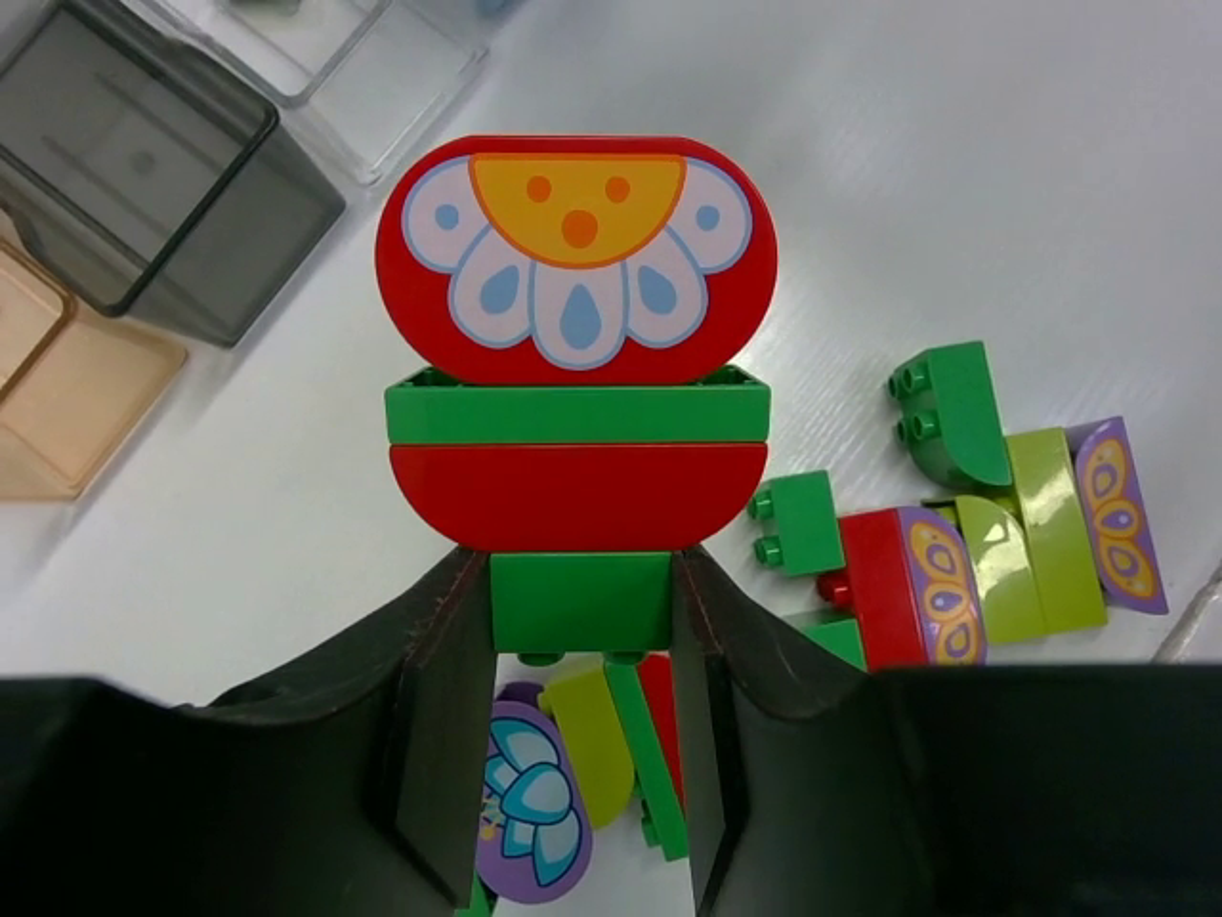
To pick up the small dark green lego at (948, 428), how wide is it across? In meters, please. 0.035 m.
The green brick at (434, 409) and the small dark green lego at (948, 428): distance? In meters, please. 0.179 m.
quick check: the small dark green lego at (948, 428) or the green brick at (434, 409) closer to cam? The green brick.
